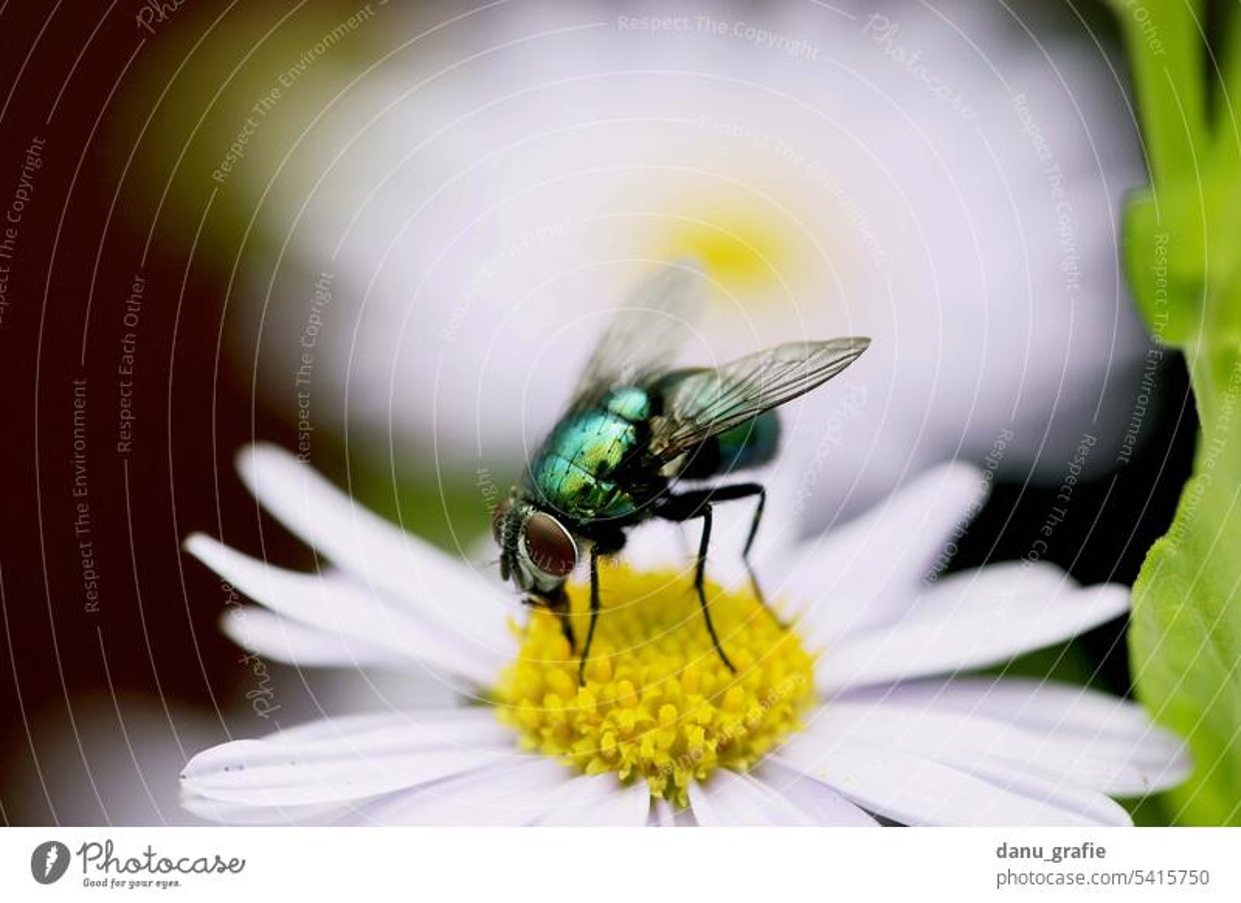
The straight-line distance between the yellow flower center at (658, 685) and the green metallic fly at (650, 446) is 0.6 cm.
From the viewpoint of this photo, the green metallic fly at (650, 446) is 4.9 cm away.
Lengthwise, the green metallic fly at (650, 446) comes in at around 1.0 cm.
